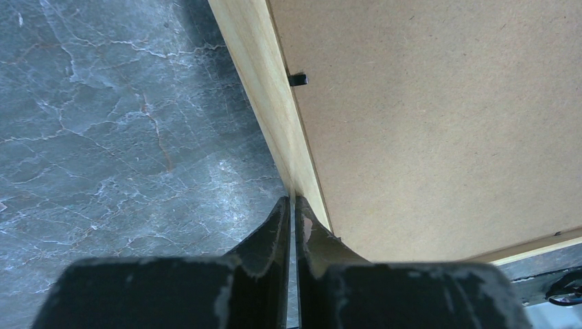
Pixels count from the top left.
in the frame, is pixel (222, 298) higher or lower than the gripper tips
In the frame, pixel (222, 298) appears lower than the gripper tips.
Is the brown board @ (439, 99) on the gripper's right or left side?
It's right for the brown board @ (439, 99).
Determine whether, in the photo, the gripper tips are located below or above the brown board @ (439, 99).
The gripper tips appear below the brown board @ (439, 99) in the photo.
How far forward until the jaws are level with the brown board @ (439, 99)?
Still 1.1 inches.
